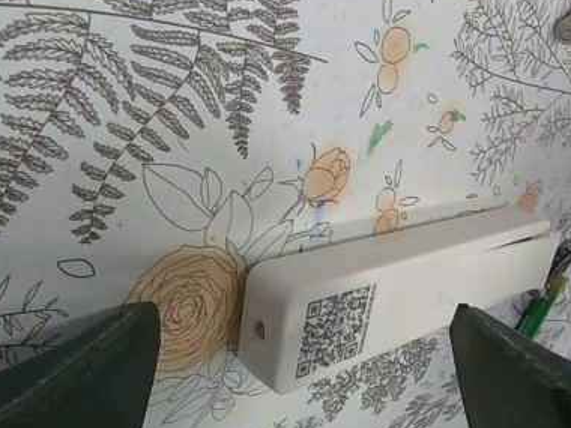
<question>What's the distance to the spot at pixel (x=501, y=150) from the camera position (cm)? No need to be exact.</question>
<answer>24</answer>
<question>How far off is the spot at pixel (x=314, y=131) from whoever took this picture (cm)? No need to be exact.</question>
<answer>17</answer>
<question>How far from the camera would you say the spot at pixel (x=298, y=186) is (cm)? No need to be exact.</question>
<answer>17</answer>
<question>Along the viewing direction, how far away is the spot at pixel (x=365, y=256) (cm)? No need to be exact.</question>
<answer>18</answer>
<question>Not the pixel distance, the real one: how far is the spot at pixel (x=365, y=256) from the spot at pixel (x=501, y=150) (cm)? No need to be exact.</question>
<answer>9</answer>
